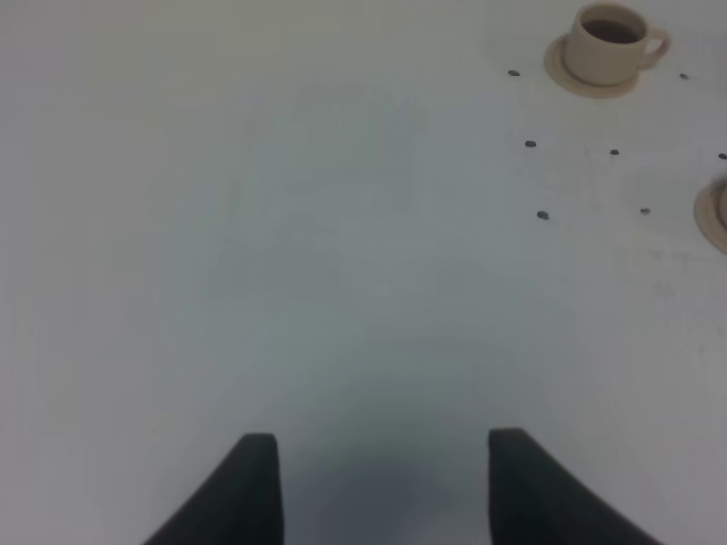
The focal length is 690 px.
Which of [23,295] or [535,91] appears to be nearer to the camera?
[23,295]

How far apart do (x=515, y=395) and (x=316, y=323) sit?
0.110 m

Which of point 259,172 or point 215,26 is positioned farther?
point 215,26

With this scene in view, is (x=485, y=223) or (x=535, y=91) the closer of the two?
(x=485, y=223)

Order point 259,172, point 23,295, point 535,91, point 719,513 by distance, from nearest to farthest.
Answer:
point 719,513
point 23,295
point 259,172
point 535,91

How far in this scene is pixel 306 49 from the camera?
1.622 feet

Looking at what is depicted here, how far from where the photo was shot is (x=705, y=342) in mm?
374

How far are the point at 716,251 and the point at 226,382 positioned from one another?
0.951ft

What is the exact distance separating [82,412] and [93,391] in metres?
0.012

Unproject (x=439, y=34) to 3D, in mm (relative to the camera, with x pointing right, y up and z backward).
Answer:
(56, 171, -507)

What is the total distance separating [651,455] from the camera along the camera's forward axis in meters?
0.338

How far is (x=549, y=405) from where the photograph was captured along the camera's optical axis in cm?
35.0

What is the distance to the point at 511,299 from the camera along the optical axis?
0.385m

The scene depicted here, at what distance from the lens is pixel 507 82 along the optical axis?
481mm

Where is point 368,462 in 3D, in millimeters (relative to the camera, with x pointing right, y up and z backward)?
(3, -93, -331)

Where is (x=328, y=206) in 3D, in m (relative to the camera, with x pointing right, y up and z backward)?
(-0.020, 0.038, -0.417)

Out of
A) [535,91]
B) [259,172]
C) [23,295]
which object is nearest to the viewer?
[23,295]

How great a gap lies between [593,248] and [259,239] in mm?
195

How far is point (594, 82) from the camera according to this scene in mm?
477

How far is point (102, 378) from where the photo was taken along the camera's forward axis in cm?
35.0

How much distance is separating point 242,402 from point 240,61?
0.255m

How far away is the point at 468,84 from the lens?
479mm

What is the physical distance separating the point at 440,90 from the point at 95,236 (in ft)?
0.798
